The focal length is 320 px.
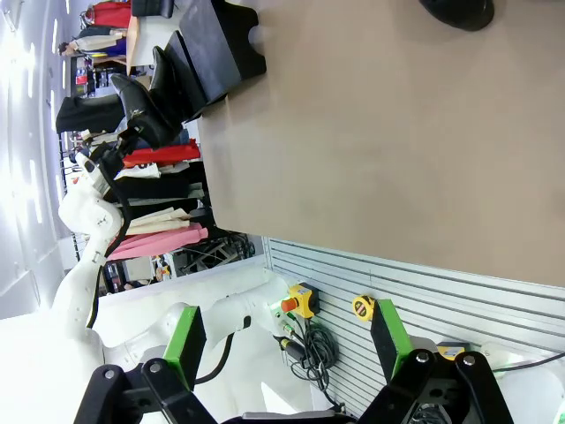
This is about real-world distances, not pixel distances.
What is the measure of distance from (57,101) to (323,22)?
8.034 meters

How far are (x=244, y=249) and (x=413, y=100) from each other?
3133mm

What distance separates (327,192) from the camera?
1.820 ft

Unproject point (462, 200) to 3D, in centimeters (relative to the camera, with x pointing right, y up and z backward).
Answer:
(21.0, 2.2, -33.8)

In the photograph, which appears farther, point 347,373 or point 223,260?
point 223,260

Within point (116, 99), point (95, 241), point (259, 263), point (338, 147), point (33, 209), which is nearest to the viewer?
point (338, 147)

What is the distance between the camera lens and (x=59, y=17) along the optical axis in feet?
17.333

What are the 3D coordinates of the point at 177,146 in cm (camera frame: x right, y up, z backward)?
(-65.8, 44.5, -185.7)

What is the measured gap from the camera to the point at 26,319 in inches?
57.65

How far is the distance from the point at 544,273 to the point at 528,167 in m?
0.114

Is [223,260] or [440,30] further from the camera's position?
[223,260]

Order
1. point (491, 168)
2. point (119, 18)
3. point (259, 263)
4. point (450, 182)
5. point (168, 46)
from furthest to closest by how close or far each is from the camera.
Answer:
point (119, 18)
point (259, 263)
point (168, 46)
point (450, 182)
point (491, 168)

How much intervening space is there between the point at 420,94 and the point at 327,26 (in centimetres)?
21.2

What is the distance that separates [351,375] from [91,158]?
94.0cm

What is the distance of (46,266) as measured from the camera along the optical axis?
4.294 meters

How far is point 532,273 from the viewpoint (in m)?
0.270

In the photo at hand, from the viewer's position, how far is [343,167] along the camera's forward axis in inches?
19.95

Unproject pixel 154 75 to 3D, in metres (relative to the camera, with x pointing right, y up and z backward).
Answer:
(-0.385, 0.427, -0.835)

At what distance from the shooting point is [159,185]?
5.996 feet

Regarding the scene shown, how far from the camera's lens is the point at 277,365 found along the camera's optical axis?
1.528 meters

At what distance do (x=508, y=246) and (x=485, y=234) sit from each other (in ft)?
0.110

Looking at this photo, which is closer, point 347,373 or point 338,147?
point 338,147

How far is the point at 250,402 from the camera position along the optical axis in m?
1.447
